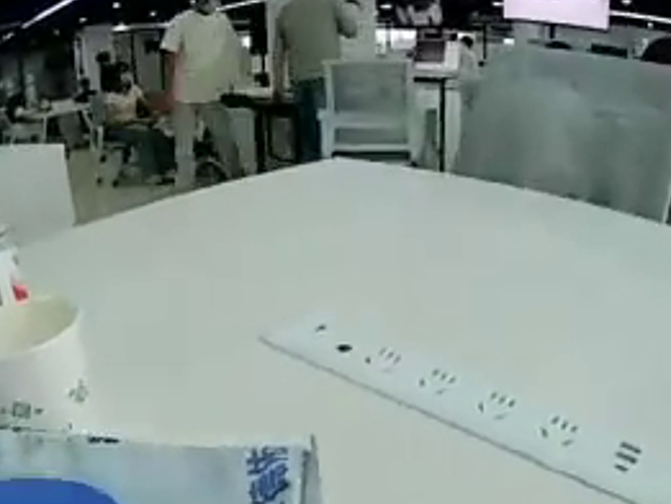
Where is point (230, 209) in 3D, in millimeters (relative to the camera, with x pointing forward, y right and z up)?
(754, -145, 61)

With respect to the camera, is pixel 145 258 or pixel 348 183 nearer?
pixel 145 258

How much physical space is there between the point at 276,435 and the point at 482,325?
0.659 feet

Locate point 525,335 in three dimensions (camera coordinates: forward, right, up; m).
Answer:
(0.403, 0.149, -0.060)

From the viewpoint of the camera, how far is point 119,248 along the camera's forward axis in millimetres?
620

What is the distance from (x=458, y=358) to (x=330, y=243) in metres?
0.27

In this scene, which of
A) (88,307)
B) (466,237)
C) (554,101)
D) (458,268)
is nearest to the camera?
(88,307)

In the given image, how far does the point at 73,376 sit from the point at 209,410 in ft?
0.31

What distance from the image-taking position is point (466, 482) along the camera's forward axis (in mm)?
255

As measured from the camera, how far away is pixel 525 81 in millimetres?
974

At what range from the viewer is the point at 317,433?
294 millimetres

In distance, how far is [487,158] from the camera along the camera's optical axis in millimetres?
1030

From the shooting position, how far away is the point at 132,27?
5.32 metres

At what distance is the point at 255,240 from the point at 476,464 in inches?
16.16

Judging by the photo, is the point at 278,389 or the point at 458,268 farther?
the point at 458,268

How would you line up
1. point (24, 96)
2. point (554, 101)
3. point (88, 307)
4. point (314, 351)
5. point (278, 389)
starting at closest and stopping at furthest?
point (278, 389)
point (314, 351)
point (88, 307)
point (554, 101)
point (24, 96)

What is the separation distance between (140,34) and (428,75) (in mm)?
3554

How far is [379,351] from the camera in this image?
382 millimetres

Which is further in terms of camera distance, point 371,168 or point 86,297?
point 371,168

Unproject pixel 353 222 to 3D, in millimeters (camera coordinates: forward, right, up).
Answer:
(685, 23, 37)

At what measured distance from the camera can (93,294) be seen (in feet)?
1.60

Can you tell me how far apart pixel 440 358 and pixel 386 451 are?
10.8 centimetres

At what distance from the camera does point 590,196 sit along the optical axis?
0.86 metres
